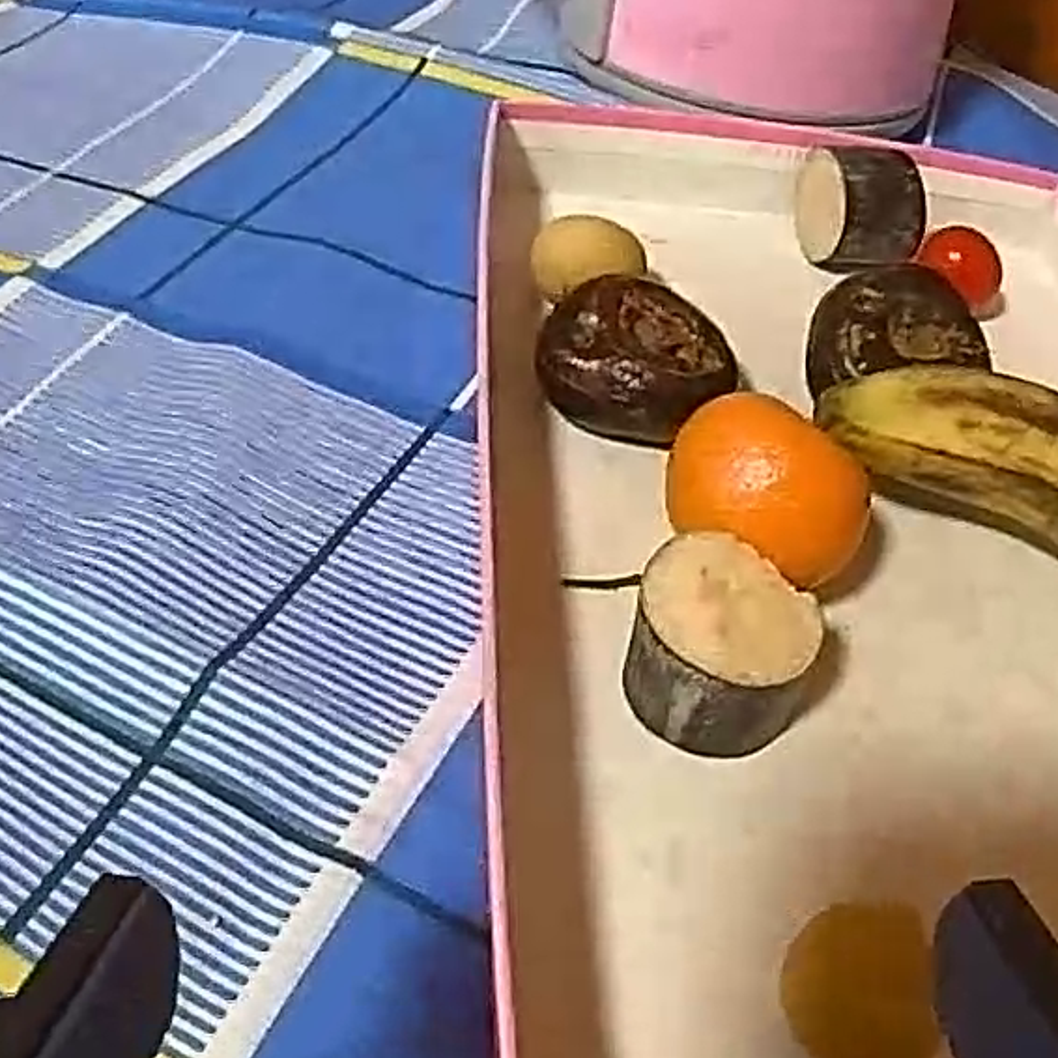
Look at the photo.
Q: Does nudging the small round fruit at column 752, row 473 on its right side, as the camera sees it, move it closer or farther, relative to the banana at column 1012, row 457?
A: farther
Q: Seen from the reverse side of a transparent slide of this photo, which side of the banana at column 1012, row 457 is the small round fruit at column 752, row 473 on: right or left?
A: right
